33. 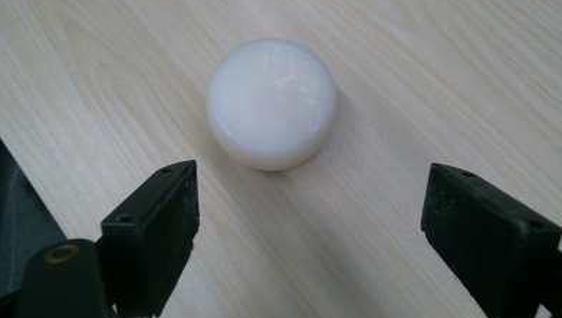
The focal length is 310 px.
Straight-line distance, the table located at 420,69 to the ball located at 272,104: 105 mm.
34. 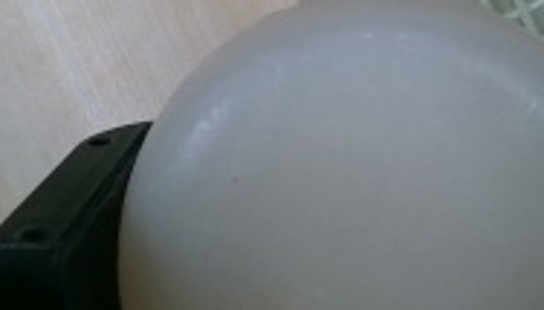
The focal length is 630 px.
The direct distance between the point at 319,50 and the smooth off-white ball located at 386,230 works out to 21 mm.
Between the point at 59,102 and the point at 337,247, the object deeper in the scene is the point at 59,102.
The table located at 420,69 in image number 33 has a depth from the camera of 193 mm.
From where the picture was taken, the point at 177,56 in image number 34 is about 193 mm away.
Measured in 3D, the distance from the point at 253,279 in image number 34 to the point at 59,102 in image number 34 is 144 mm.
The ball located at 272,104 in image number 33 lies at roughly 148 mm from the camera.
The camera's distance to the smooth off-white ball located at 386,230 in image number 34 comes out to 69 mm.
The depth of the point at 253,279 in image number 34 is 72 mm.
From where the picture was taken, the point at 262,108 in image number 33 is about 147 mm away.
